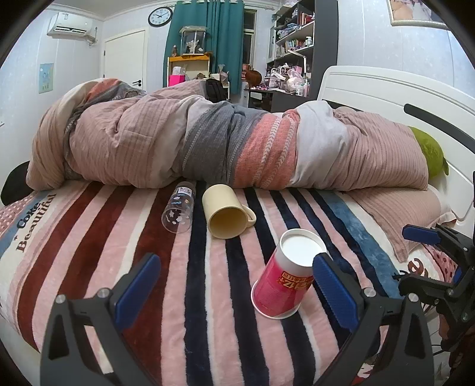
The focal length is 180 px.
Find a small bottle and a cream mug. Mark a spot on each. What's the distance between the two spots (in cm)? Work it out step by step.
Small bottle: at (177, 216), depth ≈ 35.8 cm
Cream mug: at (228, 219), depth ≈ 37.9 cm
Difference across the image ≈ 10.4 cm
Depth difference = 37.9 − 35.8 = 2.1 cm
Distance = √(difference across the image² + depth difference²) = √(10.4² + 2.1²) = 10.6 cm
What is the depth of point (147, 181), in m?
0.413
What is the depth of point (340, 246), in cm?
34.5
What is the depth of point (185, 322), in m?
0.205
